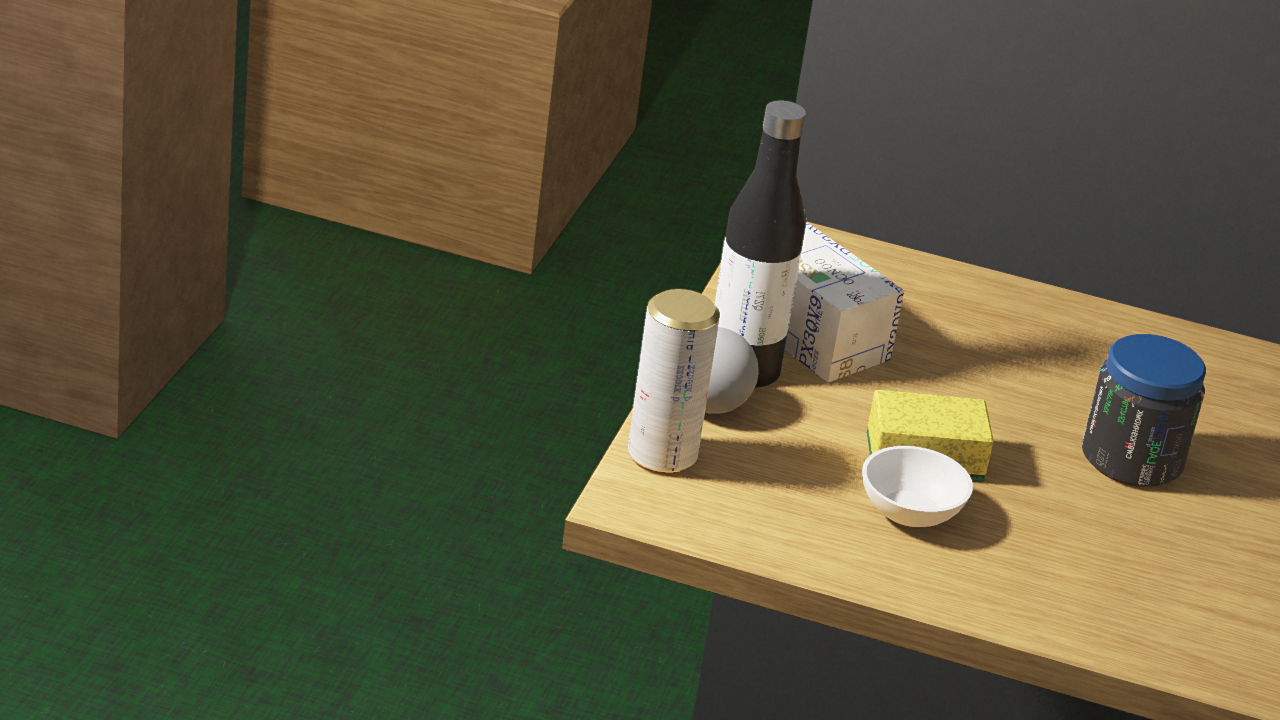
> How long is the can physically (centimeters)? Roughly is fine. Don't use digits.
Fourteen centimetres
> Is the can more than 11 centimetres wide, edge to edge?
No
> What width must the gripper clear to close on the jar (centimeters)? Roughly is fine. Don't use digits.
Eight centimetres
